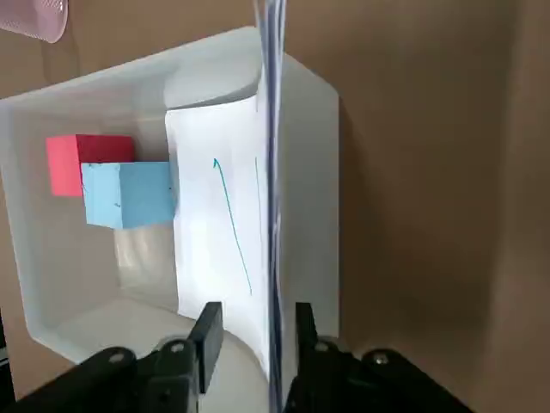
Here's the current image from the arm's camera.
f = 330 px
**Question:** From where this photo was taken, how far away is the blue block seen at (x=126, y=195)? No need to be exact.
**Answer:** 30 cm, roughly.

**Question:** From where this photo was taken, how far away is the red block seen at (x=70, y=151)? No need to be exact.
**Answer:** 33 cm, roughly.

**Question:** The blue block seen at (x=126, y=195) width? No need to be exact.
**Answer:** That'd be about 6 cm.

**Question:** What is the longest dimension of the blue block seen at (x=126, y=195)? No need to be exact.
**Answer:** 8 cm end to end.

